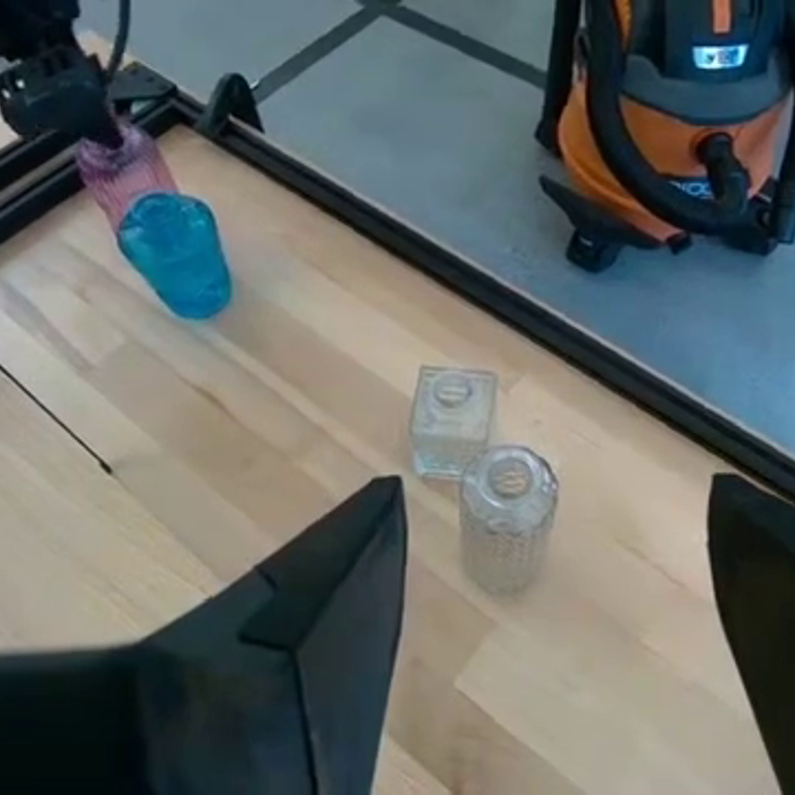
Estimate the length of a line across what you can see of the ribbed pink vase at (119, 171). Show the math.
True span ≈ 6.1 cm
Edge pixels: (89, 191), (158, 148)
Apparent span = √((158 - 89)² + (191 - 148)²) = 81 px
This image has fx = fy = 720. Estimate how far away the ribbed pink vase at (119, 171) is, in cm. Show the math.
Depth = focal length · true span / apparent span = 720 · 6.1 / 81 = 54.2 cm
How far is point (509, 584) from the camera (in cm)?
45.9
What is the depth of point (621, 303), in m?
1.637
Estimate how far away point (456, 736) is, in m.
0.430
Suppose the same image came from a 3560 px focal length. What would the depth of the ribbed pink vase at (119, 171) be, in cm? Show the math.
Depth = focal length · true span / apparent span = 3560 · 6.1 / 81 = 268.1 cm
